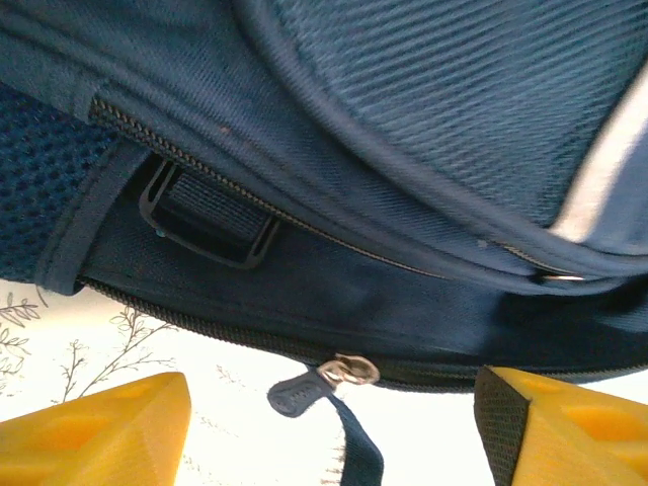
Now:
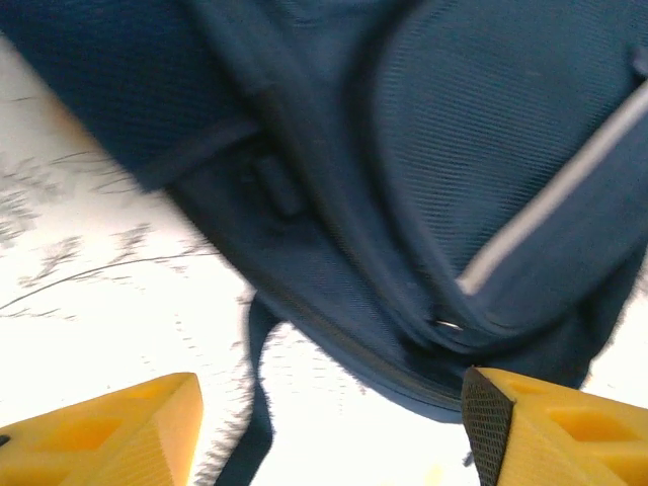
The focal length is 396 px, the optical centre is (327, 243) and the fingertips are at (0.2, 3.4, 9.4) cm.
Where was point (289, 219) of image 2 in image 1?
[256, 245]
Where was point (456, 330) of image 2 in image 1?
[573, 280]
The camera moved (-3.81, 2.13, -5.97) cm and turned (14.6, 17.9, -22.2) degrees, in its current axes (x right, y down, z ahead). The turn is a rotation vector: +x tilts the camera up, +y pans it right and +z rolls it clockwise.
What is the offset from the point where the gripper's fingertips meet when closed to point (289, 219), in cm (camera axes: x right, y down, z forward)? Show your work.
In image 1: (256, 245)
Lens distortion: small
With the camera's turn undone = (256, 245) rotated by (-14.6, -17.9, 22.2) degrees = (99, 295)
Shift in x = 99 - 289 = -190 px
Pixels from centre = 99 - 327 = -228 px
Depth = (focal length * move right - pixels from centre * move ahead) / shift = (396 * (-3.81) - (-228) * (-5.97)) / (-190) = (-1508.76 - 1361.16) / (-190) = -2869.92 / (-190) = 15.1 cm
Right of the camera = (x - centre x) * depth / focal length = (289 - 327) * 15.1 / 396 = -1.4 cm
Down from the camera = (y - centre y) * depth / focal length = (219 - 243) * 15.1 / 396 = -0.9 cm
Offset = (right, down, depth) - fingertips = (-1.4, -0.9, 15.1) - (0.2, 3.4, 9.4) = (-1.6, -4.3, 5.7) cm
Between the fingers? no
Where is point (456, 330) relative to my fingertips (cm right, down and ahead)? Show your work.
In image 1: (573, 280)
Lens distortion: small
With the camera's turn undone = (573, 280) rotated by (-14.6, -17.9, 22.2) degrees = (392, 439)
Shift in y = 439 - 330 = 109 px
Pixels from centre = 439 - 243 = 196 px
Depth = (focal length * move down - pixels from centre * move ahead) / shift = (396 * 2.13 - 196 * (-5.97)) / 109 = (843.48 - (-1170.12)) / 109 = 2013.6 / 109 = 18.5 cm
Right of the camera = (x - centre x) * depth / focal length = (456 - 327) * 18.5 / 396 = 6.0 cm
Down from the camera = (y - centre y) * depth / focal length = (330 - 243) * 18.5 / 396 = 4.1 cm
Offset = (right, down, depth) - fingertips = (6.0, 4.1, 18.5) - (0.2, 3.4, 9.4) = (5.8, 0.7, 9.1) cm
Between the fingers? no
